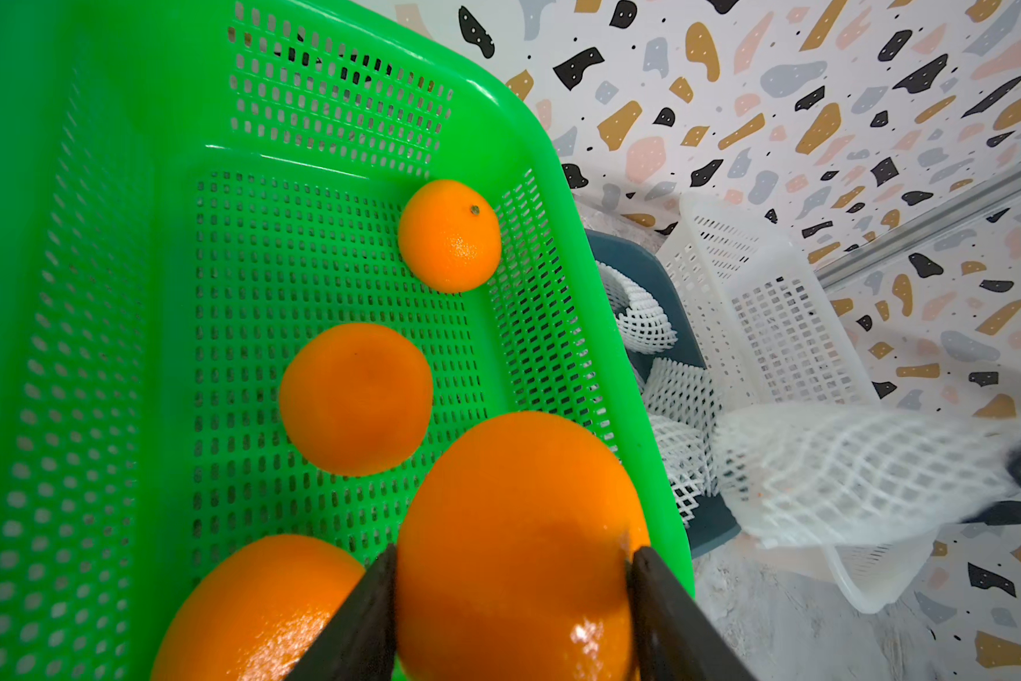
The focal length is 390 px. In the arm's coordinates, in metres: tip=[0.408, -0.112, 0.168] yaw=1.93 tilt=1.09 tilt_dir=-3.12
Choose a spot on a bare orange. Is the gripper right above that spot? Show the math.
Bare orange: at (523, 529)
Spot straight below the gripper: (511, 569)
Offset right in the picture: about -0.010 m (measured parallel to the ground, though from here the point appears right of the landing spot)
Offset up in the picture: about 0.006 m
Picture right, in the arm's axes = (cos(yaw), sin(yaw)) = (cos(1.93), sin(1.93)) = (-0.352, 0.936)
Picture up, in the arm's axes = (-sin(yaw), cos(yaw)) = (-0.936, -0.352)
Move = offset right * picture right + offset up * picture up = -0.010 * (-0.352, 0.936) + 0.006 * (-0.936, -0.352) = (-0.002, -0.011) m
New position = tip + move = (0.408, -0.112) + (-0.002, -0.011) = (0.406, -0.123) m
Length of the move = sqrt((-0.002)^2 + (-0.011)^2) = 0.011 m
Lined up (within 0.02 m)? 0.011 < 0.02, so yes
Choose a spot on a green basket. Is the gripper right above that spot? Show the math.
Green basket: at (201, 139)
Spot straight below the gripper: (511, 569)
Offset right in the picture: about -0.137 m
Offset up in the picture: about 0.213 m
Picture right, in the arm's axes = (cos(yaw), sin(yaw)) = (cos(1.93), sin(1.93)) = (-0.352, 0.936)
Picture up, in the arm's axes = (-sin(yaw), cos(yaw)) = (-0.936, -0.352)
Move = offset right * picture right + offset up * picture up = -0.137 * (-0.352, 0.936) + 0.213 * (-0.936, -0.352) = (-0.151, -0.203) m
New position = tip + move = (0.408, -0.112) + (-0.151, -0.203) = (0.257, -0.315) m
Length of the move = sqrt((-0.151)^2 + (-0.203)^2) = 0.253 m
Lined up (within 0.02 m)? 0.253 >= 0.02, so no
